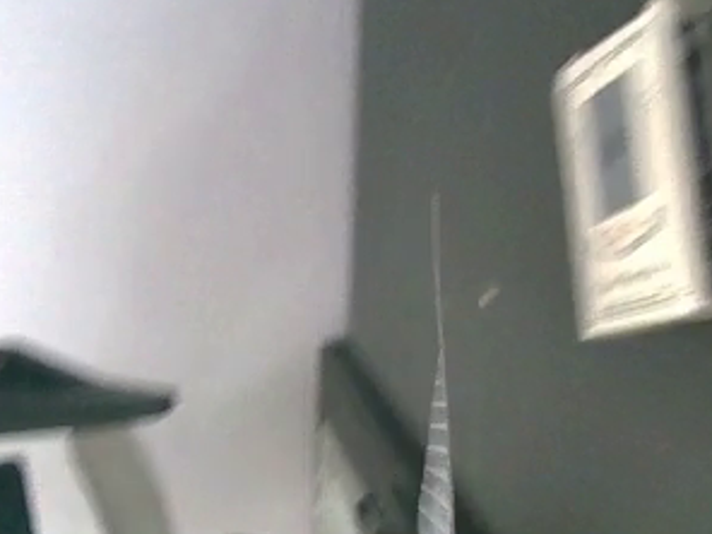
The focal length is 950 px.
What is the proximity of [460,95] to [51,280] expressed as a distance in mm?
381

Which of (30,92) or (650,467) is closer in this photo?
(650,467)

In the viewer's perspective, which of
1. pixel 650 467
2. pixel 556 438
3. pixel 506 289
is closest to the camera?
pixel 650 467

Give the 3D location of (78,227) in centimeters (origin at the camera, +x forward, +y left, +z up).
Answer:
(70.3, 20.0, 2.8)

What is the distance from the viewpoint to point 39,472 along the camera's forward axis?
29.22 inches

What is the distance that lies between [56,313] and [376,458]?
0.271m

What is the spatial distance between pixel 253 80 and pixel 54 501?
0.363 metres

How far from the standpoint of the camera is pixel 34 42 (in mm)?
662

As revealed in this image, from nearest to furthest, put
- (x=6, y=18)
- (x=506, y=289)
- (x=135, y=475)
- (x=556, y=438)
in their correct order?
(x=135, y=475) < (x=556, y=438) < (x=506, y=289) < (x=6, y=18)

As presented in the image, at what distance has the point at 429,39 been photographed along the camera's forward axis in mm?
502

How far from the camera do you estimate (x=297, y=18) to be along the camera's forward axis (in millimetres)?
700

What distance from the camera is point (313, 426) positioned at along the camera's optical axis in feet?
2.617

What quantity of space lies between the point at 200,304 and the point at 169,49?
192mm

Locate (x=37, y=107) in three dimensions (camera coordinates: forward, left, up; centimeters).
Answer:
(67.3, 21.9, 11.0)

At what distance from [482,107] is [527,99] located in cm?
4.9

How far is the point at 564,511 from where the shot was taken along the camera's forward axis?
0.368m

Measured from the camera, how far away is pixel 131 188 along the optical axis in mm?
705

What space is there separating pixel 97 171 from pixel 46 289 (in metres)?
0.096

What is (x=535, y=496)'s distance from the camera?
1.293 ft

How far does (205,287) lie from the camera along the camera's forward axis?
740mm

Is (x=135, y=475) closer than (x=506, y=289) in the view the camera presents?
Yes

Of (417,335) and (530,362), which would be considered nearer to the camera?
(530,362)

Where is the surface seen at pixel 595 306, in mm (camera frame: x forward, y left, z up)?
(301, -78, -13)
